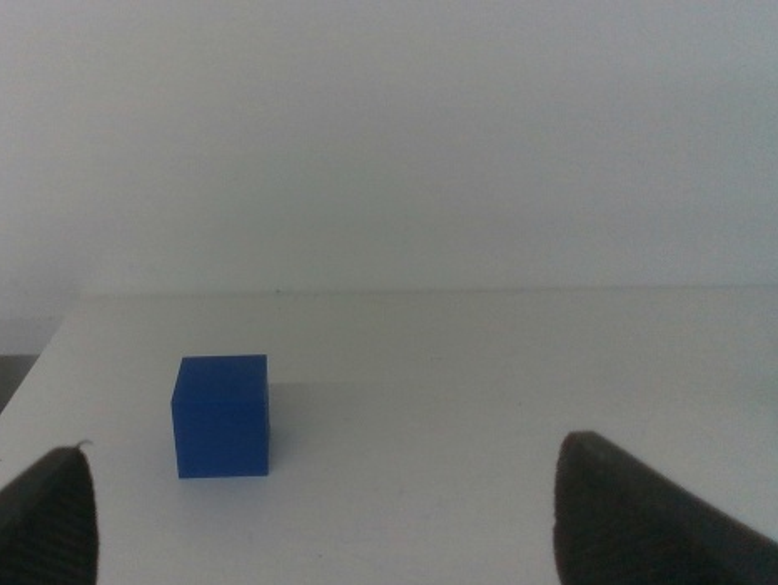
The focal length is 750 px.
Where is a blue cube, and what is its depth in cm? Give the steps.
Pixel: (221, 415)
Opposite edges: (218, 357), (222, 477)
Apparent span = sqrt((222 - 218)**2 + (477 - 357)**2) = 120 px
True span ~ 6.8 cm
Distance = focal length * true span / apparent span = 750 * 6.8 / 120 = 42.5 cm
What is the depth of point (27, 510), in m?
0.095
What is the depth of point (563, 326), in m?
0.581
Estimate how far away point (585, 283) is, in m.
0.641
